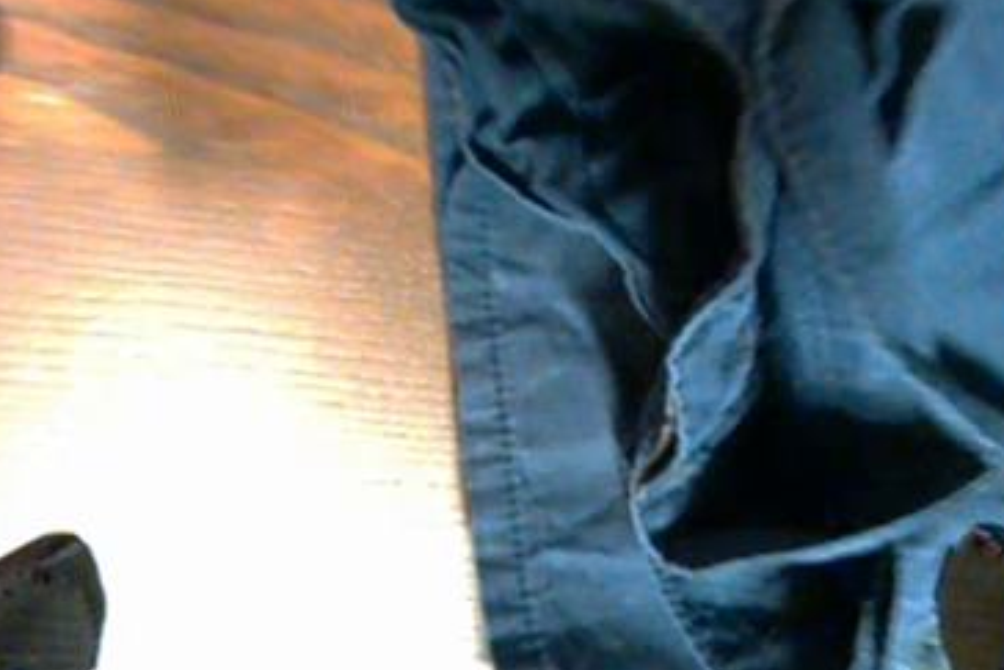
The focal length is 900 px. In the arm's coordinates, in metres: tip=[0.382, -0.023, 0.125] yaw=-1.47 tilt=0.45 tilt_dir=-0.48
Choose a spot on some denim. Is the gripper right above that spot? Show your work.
Denim: pixel (875, 23)
Spot straight below the gripper: (382, 350)
Error right in the image ≈ 0.127 m
Error up in the image ≈ 0.085 m
Image right, in the arm's axes = (cos(yaw), sin(yaw)) = (cos(-1.47), sin(-1.47)) = (0.101, -0.995)
Image up, in the arm's axes = (-sin(yaw), cos(yaw)) = (0.995, 0.101)
Move = error right * image right + error up * image up = 0.127 * (0.101, -0.995) + 0.085 * (0.995, 0.101) = (0.097, -0.118) m
Goal = tip + move = (0.382, -0.023) + (0.097, -0.118) = (0.479, -0.141) m
Length of the move = sqrt(0.097^2 + (-0.118)^2) = 0.153 m
Lined up (within 0.02 m)? 0.153 >= 0.02, so no
